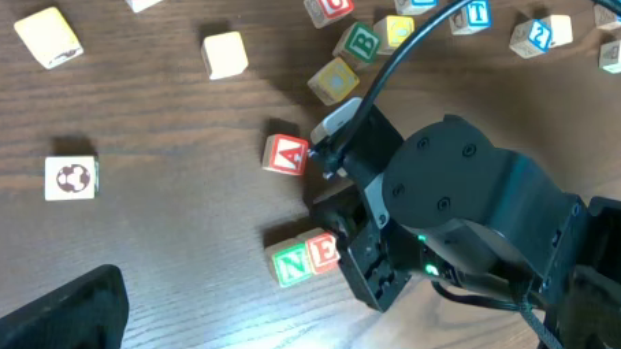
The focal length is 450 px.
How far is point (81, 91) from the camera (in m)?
0.349
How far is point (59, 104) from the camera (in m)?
0.342
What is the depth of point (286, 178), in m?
0.406
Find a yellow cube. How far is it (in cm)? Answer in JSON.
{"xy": [333, 81], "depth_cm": 39.7}
